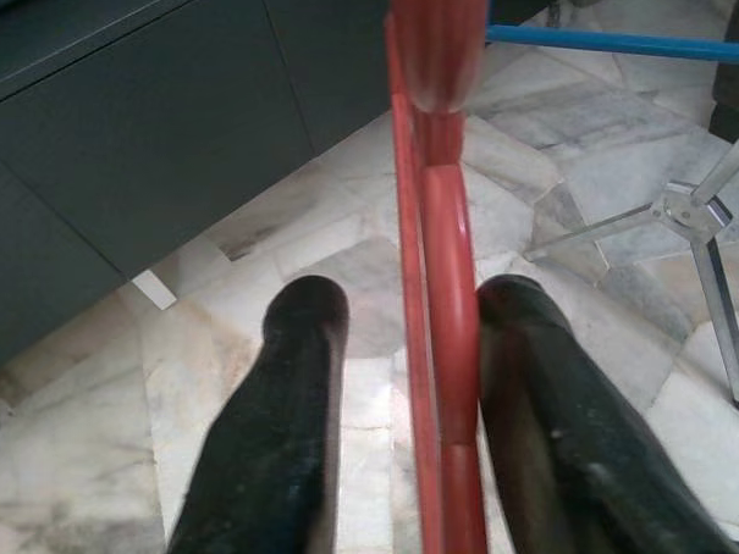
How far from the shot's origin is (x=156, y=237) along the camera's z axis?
2.417ft

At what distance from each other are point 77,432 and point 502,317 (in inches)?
38.59

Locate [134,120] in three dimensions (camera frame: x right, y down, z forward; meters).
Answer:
(-0.292, -0.195, 0.606)

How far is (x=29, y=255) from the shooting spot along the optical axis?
0.634 meters

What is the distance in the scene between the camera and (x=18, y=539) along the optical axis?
30.50 inches

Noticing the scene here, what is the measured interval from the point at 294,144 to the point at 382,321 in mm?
342

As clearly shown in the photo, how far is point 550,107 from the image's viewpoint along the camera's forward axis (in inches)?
43.56

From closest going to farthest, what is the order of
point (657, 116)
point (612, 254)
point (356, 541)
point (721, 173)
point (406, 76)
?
point (406, 76)
point (721, 173)
point (356, 541)
point (612, 254)
point (657, 116)

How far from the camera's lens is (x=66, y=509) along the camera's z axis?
789mm

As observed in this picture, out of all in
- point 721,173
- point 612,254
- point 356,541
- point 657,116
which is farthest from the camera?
point 657,116

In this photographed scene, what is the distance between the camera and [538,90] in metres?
1.140

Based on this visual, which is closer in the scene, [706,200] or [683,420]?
[706,200]

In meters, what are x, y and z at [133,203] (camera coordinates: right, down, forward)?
(-0.328, -0.103, 0.679)

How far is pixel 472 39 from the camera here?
0.207ft

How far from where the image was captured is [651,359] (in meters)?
0.784

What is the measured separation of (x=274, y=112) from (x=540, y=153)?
59.4 centimetres

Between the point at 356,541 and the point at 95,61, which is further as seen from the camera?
the point at 356,541

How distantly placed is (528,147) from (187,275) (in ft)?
2.523

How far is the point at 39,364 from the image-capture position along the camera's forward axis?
3.080 feet

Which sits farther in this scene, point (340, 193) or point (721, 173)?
point (340, 193)

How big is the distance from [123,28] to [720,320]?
0.814m

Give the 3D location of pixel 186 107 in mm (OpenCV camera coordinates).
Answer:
(-240, -221, 638)

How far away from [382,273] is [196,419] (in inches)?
16.68
